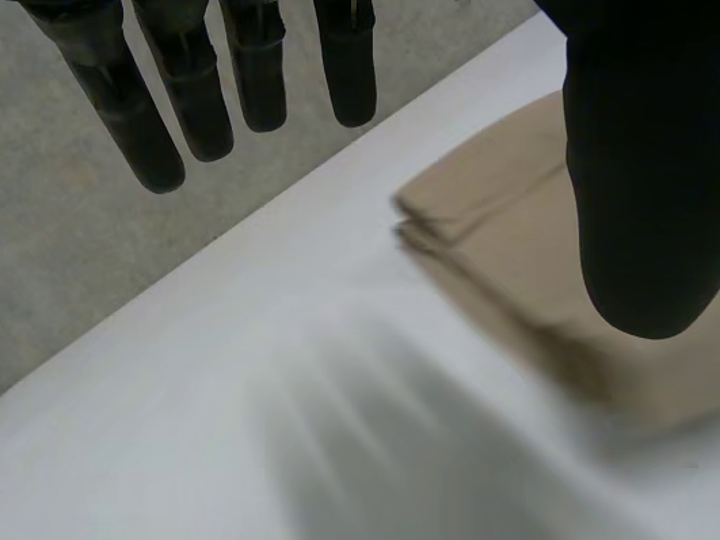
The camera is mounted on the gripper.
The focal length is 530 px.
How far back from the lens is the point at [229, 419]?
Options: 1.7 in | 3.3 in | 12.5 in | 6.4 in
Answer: 12.5 in
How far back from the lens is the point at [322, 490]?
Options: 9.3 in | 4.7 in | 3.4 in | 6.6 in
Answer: 9.3 in
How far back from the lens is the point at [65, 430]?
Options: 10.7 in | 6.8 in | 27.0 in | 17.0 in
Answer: 17.0 in
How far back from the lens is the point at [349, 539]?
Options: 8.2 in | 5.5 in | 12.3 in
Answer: 8.2 in
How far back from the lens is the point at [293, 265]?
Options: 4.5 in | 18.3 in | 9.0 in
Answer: 18.3 in
